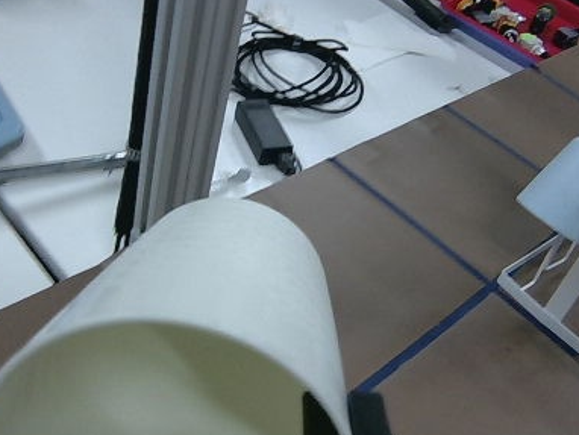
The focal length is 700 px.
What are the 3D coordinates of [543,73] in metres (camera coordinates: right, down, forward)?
(0.407, -0.231, 1.114)

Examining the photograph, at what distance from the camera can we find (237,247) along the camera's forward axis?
0.172m

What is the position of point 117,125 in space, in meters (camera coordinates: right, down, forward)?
(-0.223, -0.120, 0.909)

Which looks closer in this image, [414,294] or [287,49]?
[414,294]

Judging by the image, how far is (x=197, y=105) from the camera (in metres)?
0.549

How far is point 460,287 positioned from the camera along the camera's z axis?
2.351 ft

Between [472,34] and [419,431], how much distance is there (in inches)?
35.95

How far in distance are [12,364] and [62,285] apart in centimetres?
47.7

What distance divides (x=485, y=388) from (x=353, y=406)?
517 mm

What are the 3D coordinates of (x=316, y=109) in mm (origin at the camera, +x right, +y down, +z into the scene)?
(39, -159, 1032)

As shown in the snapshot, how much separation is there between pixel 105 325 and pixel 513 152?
86.1cm

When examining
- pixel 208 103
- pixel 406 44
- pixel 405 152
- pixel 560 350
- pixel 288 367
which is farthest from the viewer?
pixel 406 44

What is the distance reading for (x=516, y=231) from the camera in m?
0.803

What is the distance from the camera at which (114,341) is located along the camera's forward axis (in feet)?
0.658

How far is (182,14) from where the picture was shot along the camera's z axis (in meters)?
0.478

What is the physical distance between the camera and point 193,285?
0.146m

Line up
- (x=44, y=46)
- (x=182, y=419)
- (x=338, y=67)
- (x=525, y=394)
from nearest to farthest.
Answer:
(x=182, y=419) < (x=525, y=394) < (x=44, y=46) < (x=338, y=67)

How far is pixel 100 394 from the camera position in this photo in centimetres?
18.7

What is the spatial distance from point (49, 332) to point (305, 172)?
66.3 cm

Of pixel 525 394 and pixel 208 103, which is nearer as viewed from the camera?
pixel 208 103

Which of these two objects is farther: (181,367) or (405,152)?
(405,152)

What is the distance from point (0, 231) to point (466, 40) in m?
0.914

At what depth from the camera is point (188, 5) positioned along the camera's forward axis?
1.562 ft
